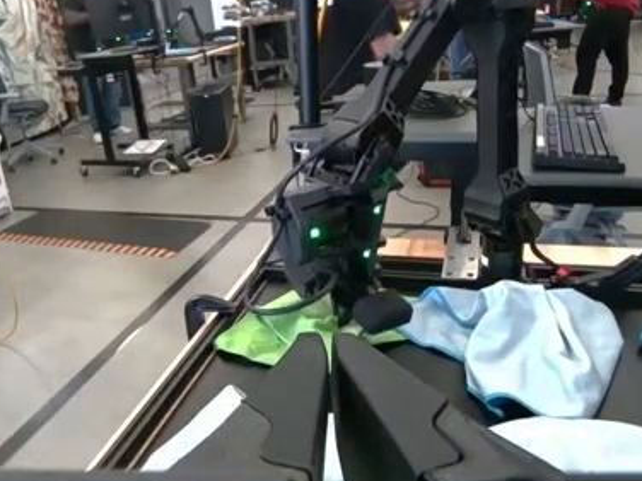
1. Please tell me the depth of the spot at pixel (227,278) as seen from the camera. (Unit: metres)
2.787
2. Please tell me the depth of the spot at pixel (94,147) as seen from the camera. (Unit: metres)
5.100
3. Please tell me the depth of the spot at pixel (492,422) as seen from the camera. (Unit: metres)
0.576
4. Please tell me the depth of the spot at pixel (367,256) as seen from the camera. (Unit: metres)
0.634
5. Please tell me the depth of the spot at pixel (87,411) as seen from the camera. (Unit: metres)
1.940
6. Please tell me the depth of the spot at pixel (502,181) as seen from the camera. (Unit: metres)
0.749
